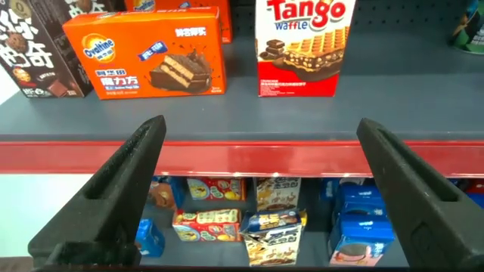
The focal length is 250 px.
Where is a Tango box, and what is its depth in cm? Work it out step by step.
Pixel: (299, 45)
Edges: (255, 48), (345, 48)
Size in the image = 345 - 255 = 90 px
Real size ≈ 10.0 cm
Distance from the camera = focal length * real size / size in the image = 250 * 10.0 / 90 = 27.8 cm
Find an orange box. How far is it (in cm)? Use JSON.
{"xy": [147, 53], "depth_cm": 29.5}
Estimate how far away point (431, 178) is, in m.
0.084
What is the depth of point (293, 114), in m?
0.290
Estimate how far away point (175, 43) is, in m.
0.284
